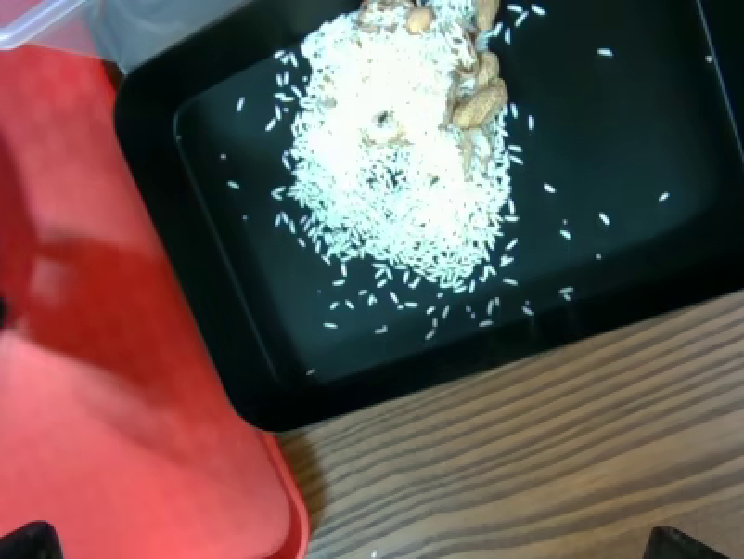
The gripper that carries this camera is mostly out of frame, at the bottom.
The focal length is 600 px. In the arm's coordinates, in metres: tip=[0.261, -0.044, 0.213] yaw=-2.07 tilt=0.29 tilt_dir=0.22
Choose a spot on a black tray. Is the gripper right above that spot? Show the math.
Black tray: pixel (676, 119)
Going straight down, the gripper lands at: (438, 313)
Error right in the picture ≈ 0.102 m
Error up in the picture ≈ 0.091 m
Picture right, in the arm's axes = (cos(yaw), sin(yaw)) = (cos(-2.07), sin(-2.07)) = (-0.479, -0.878)
Picture up, in the arm's axes = (-sin(yaw), cos(yaw)) = (0.878, -0.479)
Move = error right · picture right + error up · picture up = 0.102 · (-0.479, -0.878) + 0.091 · (0.878, -0.479) = (0.031, -0.133) m
Target = tip + move = (0.261, -0.044) + (0.031, -0.133) = (0.292, -0.177) m
Length of the move = √(0.031² + (-0.133)²) = 0.137 m
Lined up (within 0.02 m)? 0.137 ≥ 0.02, so no
